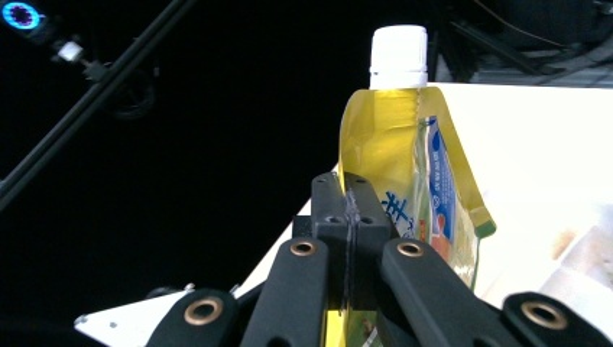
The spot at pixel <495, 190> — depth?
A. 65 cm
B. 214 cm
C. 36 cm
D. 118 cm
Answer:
C
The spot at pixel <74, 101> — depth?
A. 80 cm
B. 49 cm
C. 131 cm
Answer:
A
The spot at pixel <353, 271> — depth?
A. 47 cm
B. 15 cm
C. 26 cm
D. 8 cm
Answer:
D
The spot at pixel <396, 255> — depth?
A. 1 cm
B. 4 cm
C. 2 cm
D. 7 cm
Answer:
D
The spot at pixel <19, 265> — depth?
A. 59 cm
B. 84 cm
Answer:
B
